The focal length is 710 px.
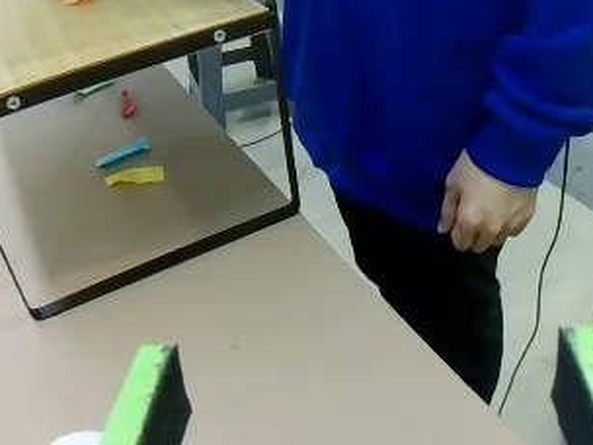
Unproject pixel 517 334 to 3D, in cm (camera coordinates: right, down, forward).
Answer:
(46.6, 24.5, 143.0)

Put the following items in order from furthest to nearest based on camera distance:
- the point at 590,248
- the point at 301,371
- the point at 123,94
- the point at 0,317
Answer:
the point at 590,248 > the point at 123,94 > the point at 0,317 > the point at 301,371

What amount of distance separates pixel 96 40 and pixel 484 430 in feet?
1.061

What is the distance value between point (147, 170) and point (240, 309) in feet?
0.609

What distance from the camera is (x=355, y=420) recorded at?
38.0cm

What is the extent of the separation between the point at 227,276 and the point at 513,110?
0.263 m

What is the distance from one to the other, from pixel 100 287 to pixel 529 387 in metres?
1.018

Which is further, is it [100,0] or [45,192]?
[45,192]

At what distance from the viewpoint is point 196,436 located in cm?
38.0

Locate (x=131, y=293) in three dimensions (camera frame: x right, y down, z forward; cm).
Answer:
(-11.3, 5.0, 47.4)

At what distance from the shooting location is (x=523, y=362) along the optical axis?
1.322 metres

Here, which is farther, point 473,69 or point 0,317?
point 473,69

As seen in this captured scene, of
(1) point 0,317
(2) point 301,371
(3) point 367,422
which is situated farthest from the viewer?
(1) point 0,317

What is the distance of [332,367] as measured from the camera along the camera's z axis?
0.411m

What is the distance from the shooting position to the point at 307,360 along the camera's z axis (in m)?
0.416

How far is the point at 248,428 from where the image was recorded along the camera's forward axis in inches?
15.03

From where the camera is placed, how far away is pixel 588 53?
1.596 feet

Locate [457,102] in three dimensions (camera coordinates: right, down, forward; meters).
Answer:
(0.138, -0.102, 0.585)

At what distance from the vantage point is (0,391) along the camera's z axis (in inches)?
16.20

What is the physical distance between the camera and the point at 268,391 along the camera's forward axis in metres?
0.400

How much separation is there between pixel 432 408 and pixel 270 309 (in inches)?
4.96

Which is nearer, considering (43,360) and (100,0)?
(43,360)

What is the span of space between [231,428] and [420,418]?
0.105 metres
